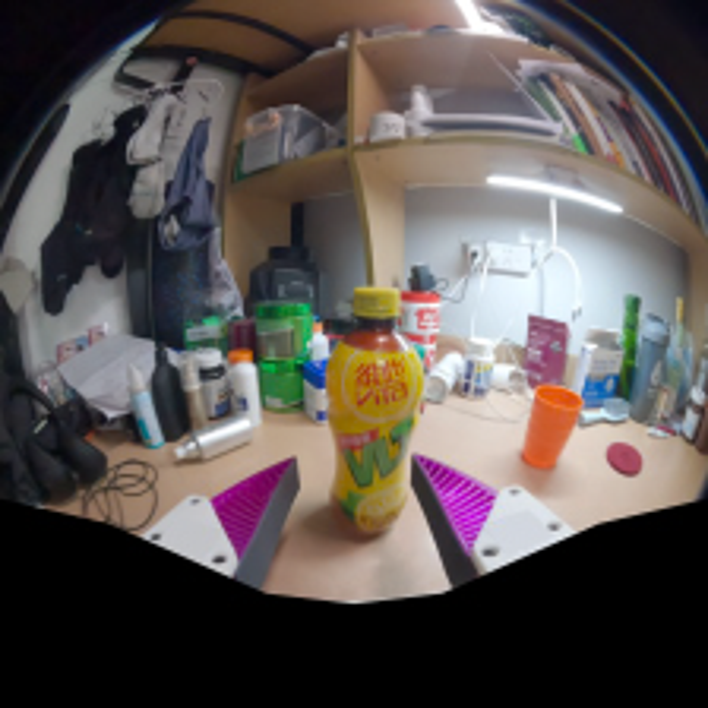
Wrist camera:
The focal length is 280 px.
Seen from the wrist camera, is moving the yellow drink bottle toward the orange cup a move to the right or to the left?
right

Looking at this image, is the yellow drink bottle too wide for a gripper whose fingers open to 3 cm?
yes

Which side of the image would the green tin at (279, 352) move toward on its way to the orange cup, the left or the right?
right

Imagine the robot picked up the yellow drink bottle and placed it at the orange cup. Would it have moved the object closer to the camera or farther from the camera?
farther

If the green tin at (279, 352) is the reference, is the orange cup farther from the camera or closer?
closer

